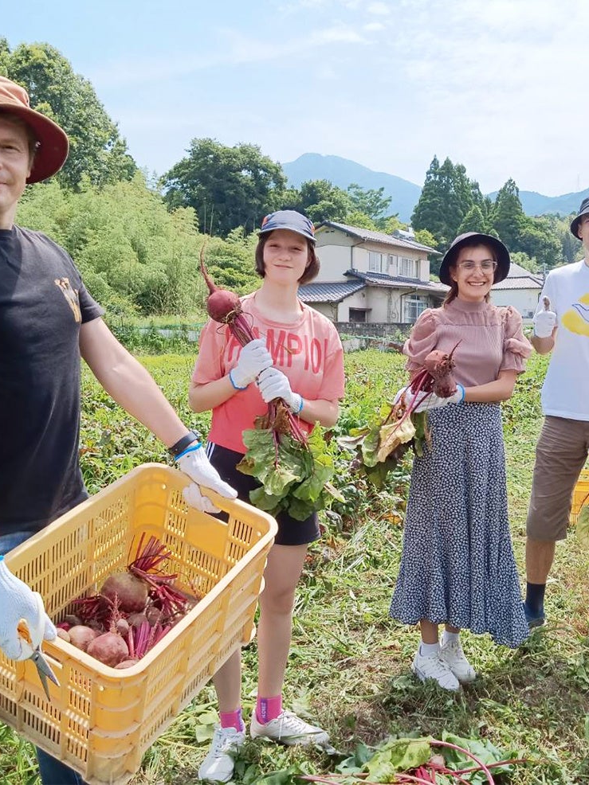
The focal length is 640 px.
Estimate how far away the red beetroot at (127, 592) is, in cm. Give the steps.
Endpoints: (105, 580), (145, 607)
True size ≈ 13.7 cm
Size in pixels = √((145 − 105)² + (607 − 580)²) = 48 px
Depth = focal length × true size / size in pixels = 640 × 13.7 / 48 = 182.7 cm
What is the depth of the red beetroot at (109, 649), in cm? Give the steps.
Endpoints: (95, 637), (126, 658)
True size ≈ 9.2 cm
Size in pixels = √((126 − 95)² + (658 − 637)²) = 37 px
Depth = focal length × true size / size in pixels = 640 × 9.2 / 37 = 159.1 cm
